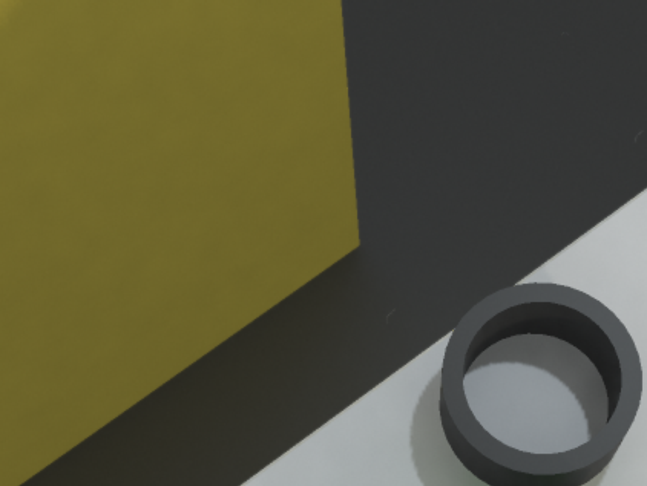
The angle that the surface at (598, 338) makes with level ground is 89°.
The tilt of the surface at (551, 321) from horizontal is 90°.
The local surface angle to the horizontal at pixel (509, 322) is 90°.
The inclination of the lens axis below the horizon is 67°.
